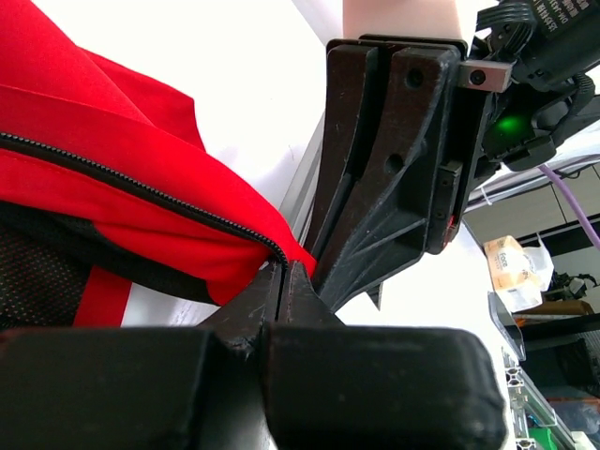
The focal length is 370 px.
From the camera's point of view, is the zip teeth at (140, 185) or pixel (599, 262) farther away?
Pixel (599, 262).
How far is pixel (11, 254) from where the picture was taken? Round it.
16 cm.
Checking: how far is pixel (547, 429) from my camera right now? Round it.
68 cm.
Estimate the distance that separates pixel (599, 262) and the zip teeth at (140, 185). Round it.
481 cm.
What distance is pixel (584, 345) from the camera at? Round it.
348 cm.
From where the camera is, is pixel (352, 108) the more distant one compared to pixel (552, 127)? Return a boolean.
False
